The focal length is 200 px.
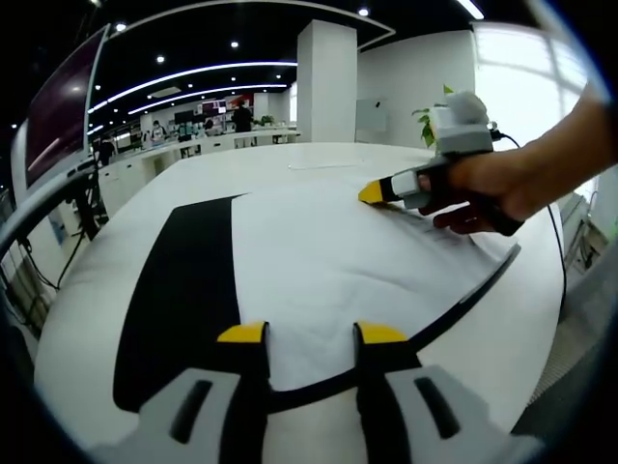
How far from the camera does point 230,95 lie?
17.616 feet

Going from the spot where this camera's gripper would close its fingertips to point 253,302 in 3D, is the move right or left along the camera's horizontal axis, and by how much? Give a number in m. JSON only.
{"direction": "left", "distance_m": 0.045}

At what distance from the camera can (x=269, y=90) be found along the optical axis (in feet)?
18.515

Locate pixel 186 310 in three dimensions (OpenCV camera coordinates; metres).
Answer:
(-0.095, 0.061, 0.127)

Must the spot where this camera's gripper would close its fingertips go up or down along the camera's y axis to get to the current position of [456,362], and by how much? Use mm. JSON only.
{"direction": "down", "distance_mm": 28}

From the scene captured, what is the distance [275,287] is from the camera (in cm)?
15.2

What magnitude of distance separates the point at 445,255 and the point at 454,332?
8.4 centimetres

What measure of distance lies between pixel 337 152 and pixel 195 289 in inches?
28.95

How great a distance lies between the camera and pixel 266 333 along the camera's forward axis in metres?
0.103

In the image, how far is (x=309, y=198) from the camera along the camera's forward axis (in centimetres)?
30.0

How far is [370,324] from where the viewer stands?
102 millimetres

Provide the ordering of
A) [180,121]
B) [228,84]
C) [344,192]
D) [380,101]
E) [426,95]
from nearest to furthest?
[344,192] < [426,95] < [380,101] < [180,121] < [228,84]

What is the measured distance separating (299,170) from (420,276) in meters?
0.391

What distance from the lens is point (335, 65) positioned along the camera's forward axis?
2163mm

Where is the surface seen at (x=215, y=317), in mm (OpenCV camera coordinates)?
(-68, 62, 125)

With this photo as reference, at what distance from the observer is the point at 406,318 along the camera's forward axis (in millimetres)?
119

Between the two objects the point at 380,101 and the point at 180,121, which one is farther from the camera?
the point at 180,121

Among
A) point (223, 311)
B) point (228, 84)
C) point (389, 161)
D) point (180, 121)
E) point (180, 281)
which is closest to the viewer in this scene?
point (223, 311)

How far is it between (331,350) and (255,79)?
729.5 centimetres

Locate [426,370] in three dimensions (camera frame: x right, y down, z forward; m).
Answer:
(0.043, 0.051, 0.053)

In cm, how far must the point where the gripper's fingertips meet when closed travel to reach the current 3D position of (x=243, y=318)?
5.1

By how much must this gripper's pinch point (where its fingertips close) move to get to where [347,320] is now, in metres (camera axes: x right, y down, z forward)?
(0.020, 0.000, 0.008)

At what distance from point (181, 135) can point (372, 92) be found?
183.03 inches

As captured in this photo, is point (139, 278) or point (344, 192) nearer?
point (139, 278)

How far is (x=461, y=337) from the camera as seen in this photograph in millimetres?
102

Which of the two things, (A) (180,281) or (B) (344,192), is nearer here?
(A) (180,281)

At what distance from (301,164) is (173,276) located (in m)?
0.454
